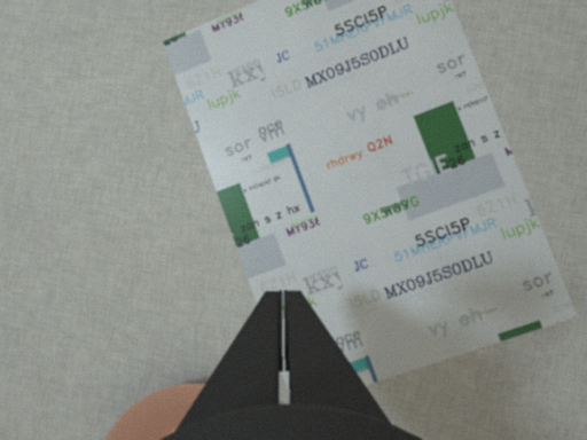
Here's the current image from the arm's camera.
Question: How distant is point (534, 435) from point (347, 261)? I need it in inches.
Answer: 7.0 in.

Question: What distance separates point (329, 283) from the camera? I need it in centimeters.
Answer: 22.8 cm.

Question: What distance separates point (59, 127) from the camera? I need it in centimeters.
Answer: 24.6 cm.

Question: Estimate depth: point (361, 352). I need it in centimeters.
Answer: 22.6 cm.

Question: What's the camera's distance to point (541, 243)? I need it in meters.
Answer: 0.217 m.

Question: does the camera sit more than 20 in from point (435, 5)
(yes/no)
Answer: No.

